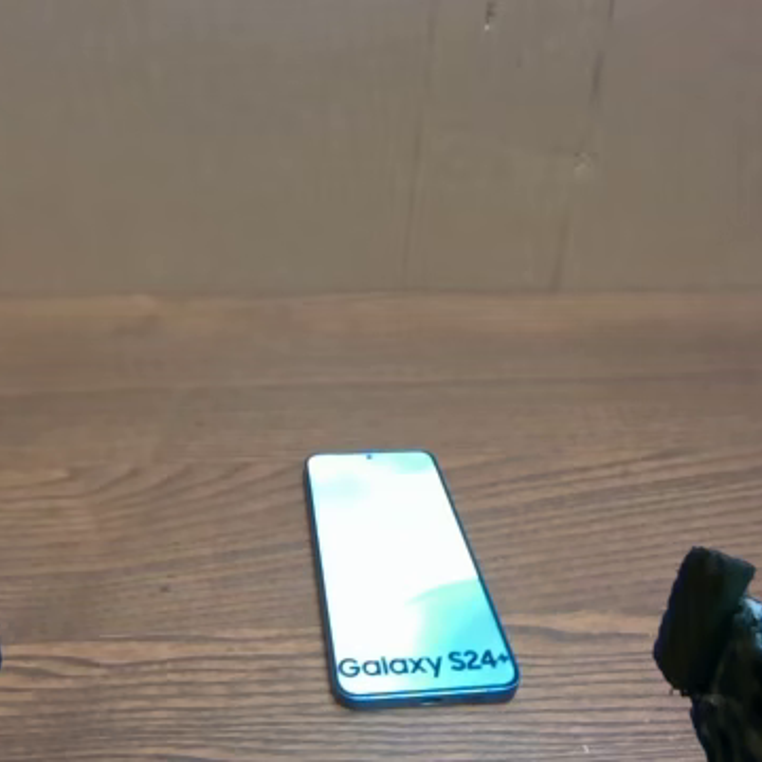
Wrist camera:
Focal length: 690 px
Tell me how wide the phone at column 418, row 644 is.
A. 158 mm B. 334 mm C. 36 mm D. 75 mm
D. 75 mm
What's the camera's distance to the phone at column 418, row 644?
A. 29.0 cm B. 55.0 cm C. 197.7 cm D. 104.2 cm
A. 29.0 cm
